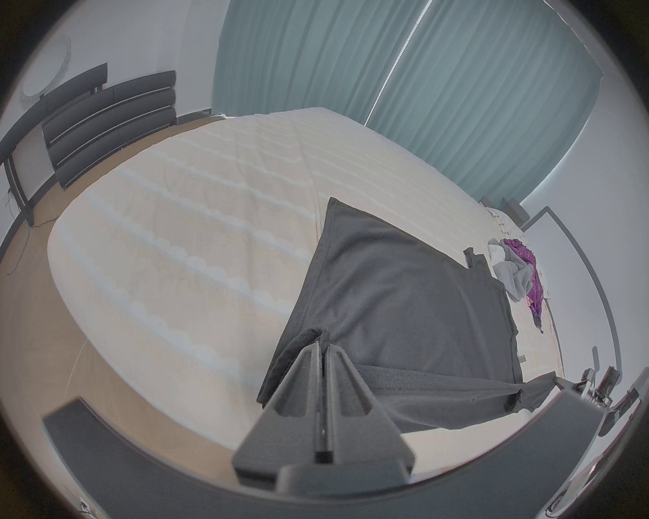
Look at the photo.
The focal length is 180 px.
For the log: distance between the spot at pixel 247,260 and the spot at pixel 316,286? I need it in centimetres.
9
Distance of the spot at pixel 371,319 from camera < 9cm?
Nope
Is the spot at pixel 217,359 at a shallower depth than the spot at pixel 316,286?
Yep
Is the spot at pixel 475,246 in front of the spot at pixel 247,260, as seen from the camera?
Nope
how far between the spot at pixel 475,246 and the spot at pixel 460,143
I need it in centimetres.
121
how far apart the spot at pixel 217,359 and the spot at pixel 417,297
I need it in centimetres.
27
How far away does the spot at pixel 417,297 sit from the point where this was shot? I need it in centimetres.
25
